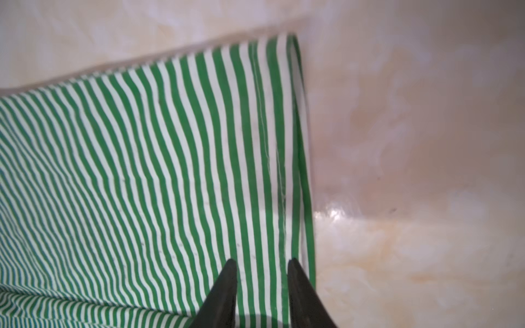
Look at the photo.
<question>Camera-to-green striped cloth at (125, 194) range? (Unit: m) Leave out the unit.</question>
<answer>0.139</answer>
